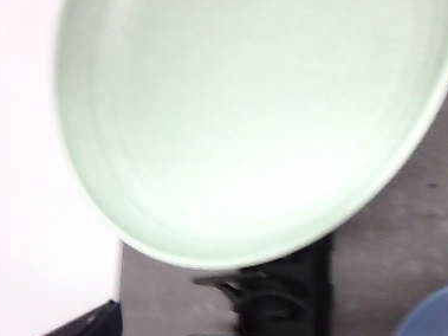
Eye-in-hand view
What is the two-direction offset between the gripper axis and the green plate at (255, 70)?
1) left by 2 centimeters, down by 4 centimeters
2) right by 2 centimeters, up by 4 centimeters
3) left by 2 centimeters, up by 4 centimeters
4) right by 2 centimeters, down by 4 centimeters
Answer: 3
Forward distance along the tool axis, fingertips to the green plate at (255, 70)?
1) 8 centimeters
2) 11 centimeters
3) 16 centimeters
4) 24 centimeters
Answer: 3
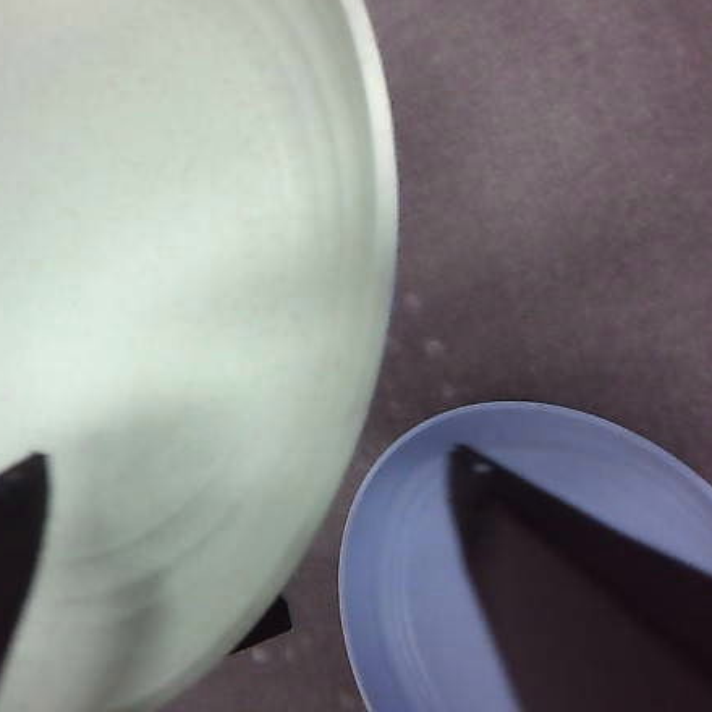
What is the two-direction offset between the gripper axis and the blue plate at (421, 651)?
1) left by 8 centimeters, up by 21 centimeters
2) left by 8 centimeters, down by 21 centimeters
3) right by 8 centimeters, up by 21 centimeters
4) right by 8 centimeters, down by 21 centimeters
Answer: 4
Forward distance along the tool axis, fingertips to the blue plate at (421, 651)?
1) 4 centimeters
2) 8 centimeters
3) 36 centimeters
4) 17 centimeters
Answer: 4
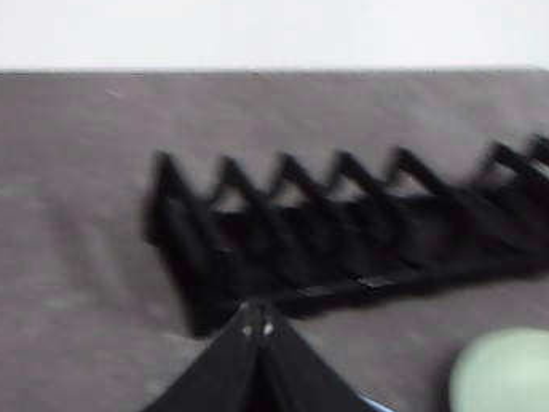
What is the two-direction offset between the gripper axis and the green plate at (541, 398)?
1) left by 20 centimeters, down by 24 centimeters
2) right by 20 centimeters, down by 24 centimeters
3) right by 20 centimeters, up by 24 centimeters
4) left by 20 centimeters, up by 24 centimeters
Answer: 2
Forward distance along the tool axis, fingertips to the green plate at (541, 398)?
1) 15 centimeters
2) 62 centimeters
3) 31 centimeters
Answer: 3
